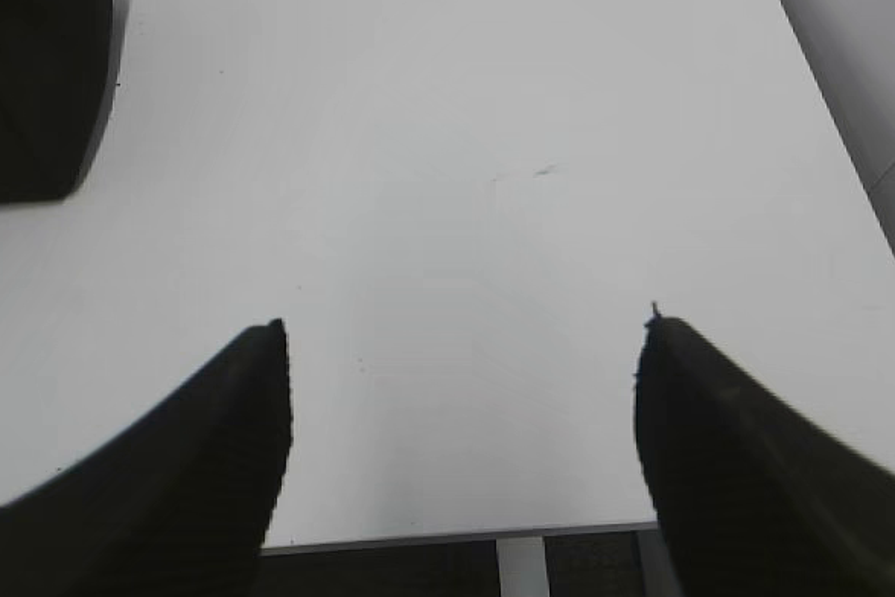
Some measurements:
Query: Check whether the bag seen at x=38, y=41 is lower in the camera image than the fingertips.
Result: no
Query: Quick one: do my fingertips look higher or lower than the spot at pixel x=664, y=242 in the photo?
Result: lower
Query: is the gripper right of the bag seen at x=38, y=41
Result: yes
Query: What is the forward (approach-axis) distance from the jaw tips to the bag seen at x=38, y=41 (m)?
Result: 0.249 m
